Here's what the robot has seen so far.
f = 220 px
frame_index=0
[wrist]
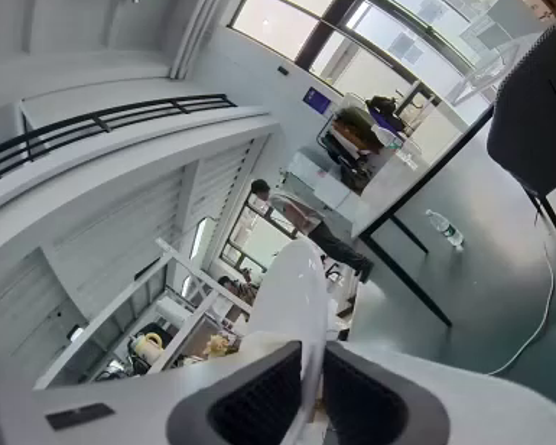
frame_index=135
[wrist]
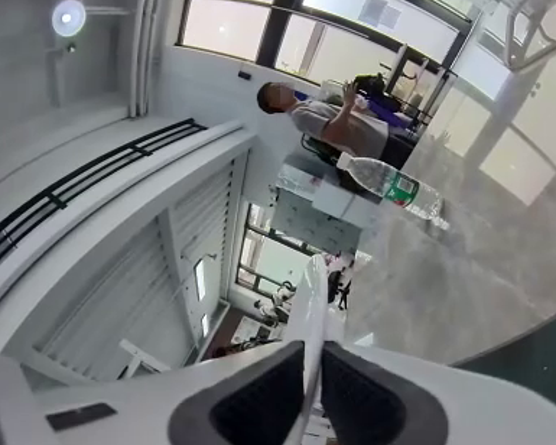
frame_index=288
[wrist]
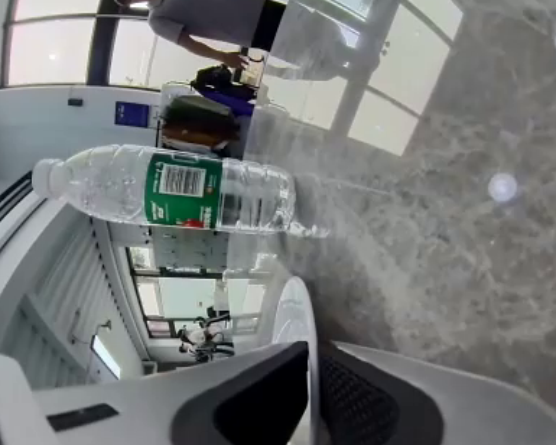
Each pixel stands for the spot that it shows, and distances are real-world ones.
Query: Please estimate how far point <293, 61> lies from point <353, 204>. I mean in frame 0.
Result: About 2.99 meters
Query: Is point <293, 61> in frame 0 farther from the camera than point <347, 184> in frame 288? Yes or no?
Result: Yes
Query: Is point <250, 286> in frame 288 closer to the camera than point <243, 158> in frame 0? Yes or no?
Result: Yes
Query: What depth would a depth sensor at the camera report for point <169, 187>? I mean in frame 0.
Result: About 3.10 meters
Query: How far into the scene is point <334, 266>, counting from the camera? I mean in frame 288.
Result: About 0.13 meters
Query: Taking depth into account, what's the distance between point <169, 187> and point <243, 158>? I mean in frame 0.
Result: About 2.07 meters
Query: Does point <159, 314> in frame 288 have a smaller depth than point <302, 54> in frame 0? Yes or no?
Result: No
